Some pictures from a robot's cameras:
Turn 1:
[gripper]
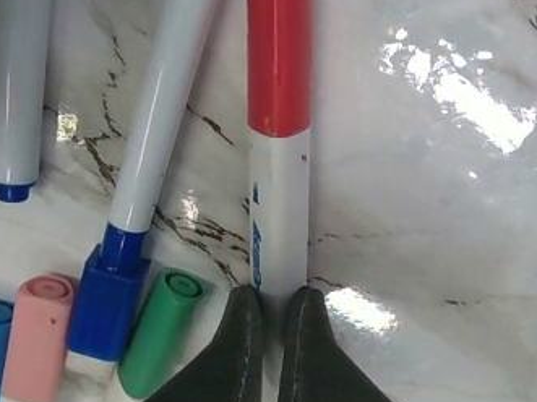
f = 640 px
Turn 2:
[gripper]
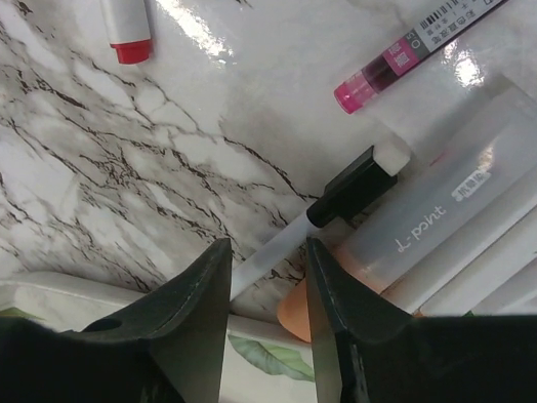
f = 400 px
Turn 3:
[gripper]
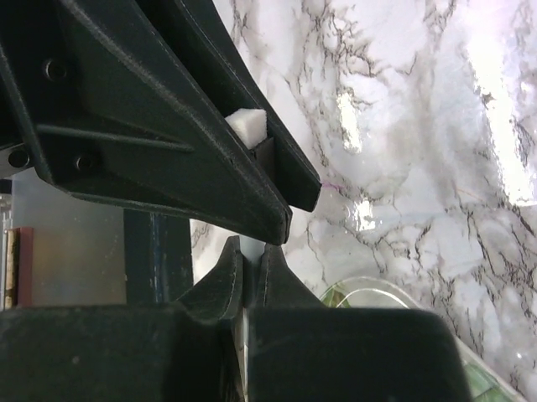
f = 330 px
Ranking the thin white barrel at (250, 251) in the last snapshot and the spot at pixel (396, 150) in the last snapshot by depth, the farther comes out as the spot at pixel (396, 150) in the last snapshot.
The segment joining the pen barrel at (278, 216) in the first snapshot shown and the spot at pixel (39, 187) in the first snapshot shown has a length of 55 mm.
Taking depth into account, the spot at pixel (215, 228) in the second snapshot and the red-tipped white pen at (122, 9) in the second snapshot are 87 mm apart.
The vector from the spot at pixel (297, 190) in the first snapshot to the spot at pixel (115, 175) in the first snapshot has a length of 42 mm.
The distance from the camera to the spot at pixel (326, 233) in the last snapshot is 281 mm.
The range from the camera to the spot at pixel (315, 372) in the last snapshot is 30 mm.
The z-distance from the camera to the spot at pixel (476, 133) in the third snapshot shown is 225 mm.
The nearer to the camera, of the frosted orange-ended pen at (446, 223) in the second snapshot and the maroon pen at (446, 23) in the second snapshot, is the maroon pen.
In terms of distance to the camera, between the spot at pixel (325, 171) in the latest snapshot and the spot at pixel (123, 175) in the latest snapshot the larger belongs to the spot at pixel (325, 171) in the latest snapshot.
